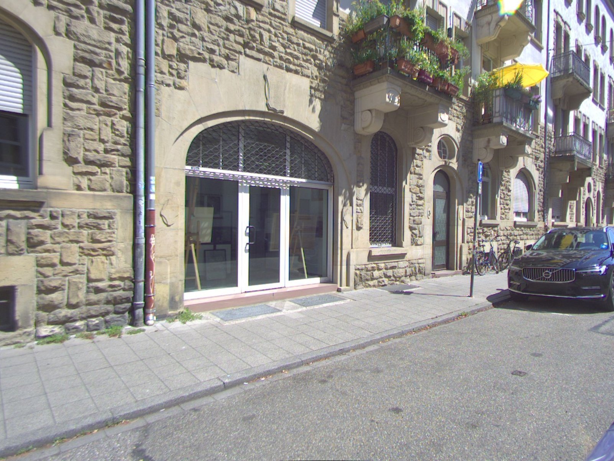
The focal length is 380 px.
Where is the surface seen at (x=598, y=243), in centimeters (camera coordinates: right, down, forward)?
(634, 28, 797)

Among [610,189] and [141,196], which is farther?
[610,189]

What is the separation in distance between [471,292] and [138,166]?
7093mm

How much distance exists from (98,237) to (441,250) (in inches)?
366

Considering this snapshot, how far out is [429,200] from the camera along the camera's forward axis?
10505mm

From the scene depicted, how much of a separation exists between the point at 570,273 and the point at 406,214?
386cm

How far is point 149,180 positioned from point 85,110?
3.76 feet

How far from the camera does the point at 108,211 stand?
5316 mm

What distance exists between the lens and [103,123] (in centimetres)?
528

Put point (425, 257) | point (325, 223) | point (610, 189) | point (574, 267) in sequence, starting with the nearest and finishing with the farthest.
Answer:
point (574, 267), point (325, 223), point (425, 257), point (610, 189)

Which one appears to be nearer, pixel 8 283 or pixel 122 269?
pixel 8 283

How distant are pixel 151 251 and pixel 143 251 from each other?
11 centimetres

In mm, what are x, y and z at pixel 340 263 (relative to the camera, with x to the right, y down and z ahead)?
(746, 691, 8338)

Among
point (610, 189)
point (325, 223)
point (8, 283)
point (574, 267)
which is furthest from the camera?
point (610, 189)

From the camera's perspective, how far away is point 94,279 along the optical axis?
17.2ft

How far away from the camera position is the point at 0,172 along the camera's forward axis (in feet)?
15.9

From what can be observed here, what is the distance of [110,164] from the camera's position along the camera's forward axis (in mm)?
5386

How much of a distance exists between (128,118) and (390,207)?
6492 millimetres

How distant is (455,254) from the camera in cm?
1162

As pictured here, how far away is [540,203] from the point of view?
15934mm

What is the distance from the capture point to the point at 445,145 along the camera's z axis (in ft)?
37.9

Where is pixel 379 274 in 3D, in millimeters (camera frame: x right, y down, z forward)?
(1740, 1006, 9002)

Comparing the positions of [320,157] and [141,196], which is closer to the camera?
[141,196]
